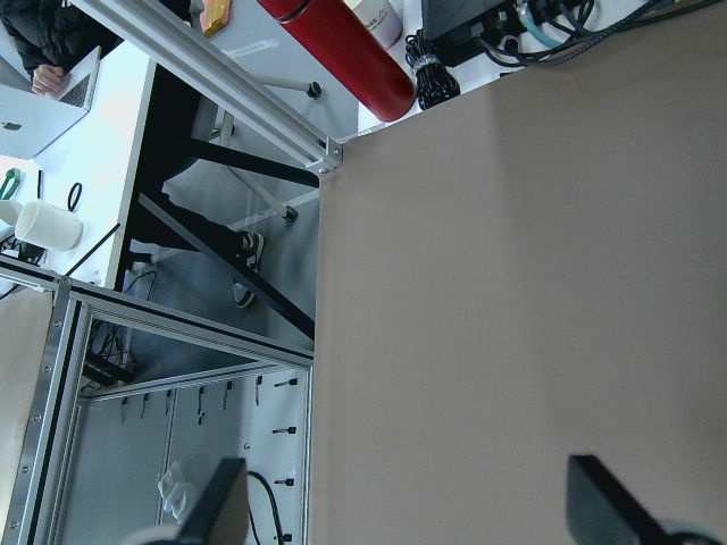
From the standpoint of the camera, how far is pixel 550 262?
1.482 feet

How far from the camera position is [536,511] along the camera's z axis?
0.395 metres

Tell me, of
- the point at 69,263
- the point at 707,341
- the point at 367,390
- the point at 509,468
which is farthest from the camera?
the point at 69,263

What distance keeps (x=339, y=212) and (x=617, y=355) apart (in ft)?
1.128

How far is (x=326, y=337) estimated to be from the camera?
1.879 ft

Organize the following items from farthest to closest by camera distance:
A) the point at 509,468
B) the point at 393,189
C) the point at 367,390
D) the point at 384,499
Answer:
1. the point at 393,189
2. the point at 367,390
3. the point at 384,499
4. the point at 509,468

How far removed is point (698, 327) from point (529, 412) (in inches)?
5.35

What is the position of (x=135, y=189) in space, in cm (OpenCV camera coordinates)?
(-48.5, -18.3, 112.4)

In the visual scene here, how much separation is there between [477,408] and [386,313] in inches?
5.35

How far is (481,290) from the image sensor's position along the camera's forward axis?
1.584 ft

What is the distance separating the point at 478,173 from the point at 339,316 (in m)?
0.208

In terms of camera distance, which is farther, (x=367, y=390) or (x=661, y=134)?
(x=367, y=390)

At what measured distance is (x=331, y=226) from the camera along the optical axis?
2.050ft

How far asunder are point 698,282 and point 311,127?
1.370 ft

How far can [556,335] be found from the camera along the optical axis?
42.9 cm

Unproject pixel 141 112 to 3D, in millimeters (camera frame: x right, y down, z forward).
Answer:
(-503, -367, 1195)

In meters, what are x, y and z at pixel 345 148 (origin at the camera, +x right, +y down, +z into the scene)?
(-0.022, -0.158, 0.656)

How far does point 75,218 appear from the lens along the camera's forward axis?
1.160 meters

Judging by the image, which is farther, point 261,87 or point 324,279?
point 324,279

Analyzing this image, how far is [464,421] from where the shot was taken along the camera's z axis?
0.453 metres

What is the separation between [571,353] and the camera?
0.418 meters

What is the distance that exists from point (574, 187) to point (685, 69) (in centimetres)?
12.5

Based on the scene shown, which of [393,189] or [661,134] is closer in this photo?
[661,134]
